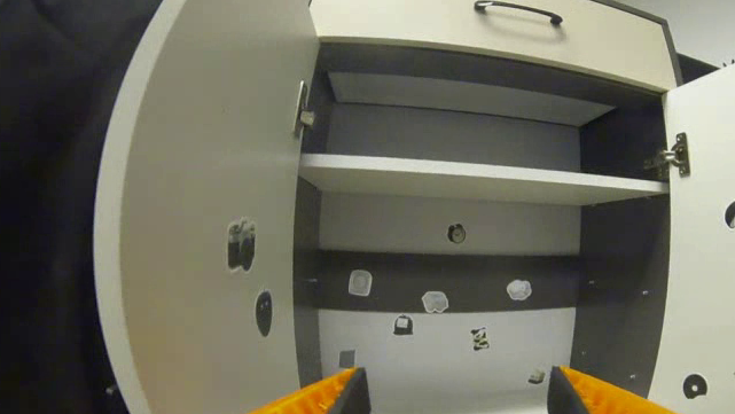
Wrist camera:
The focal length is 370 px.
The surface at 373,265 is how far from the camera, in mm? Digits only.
570
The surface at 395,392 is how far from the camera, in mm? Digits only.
555
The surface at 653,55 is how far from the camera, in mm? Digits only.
320
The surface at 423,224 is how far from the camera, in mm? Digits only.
573
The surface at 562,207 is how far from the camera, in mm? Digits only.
566
